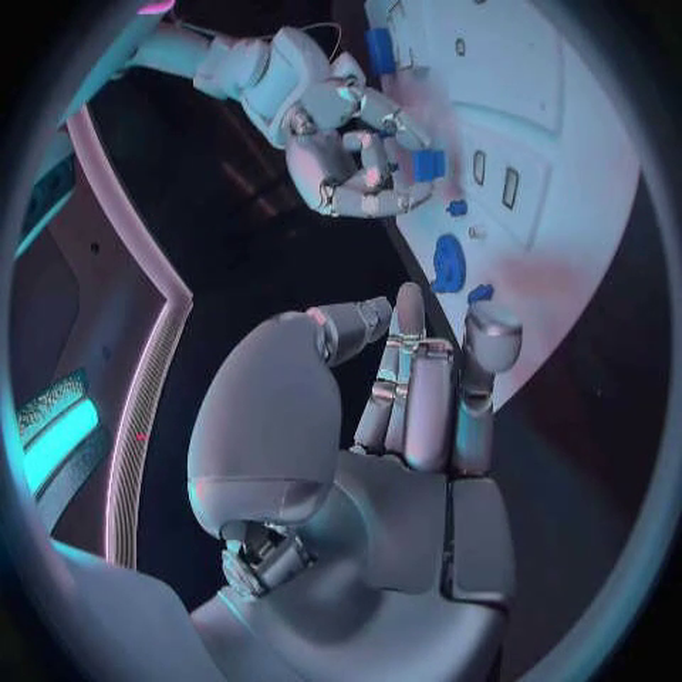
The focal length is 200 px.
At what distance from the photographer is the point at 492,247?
0.428 ft

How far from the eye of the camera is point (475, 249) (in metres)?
0.158

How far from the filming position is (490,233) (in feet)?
0.415

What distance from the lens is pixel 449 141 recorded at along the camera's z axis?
0.132 meters

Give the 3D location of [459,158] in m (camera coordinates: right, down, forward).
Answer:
(0.111, -0.137, 0.129)

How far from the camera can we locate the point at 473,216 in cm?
14.3

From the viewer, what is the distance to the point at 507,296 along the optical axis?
0.406ft

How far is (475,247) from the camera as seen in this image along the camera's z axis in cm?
15.8

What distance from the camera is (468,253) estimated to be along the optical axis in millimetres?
172

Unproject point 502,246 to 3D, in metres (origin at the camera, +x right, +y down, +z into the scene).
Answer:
(0.131, -0.061, 0.116)

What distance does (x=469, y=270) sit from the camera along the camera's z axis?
178 mm
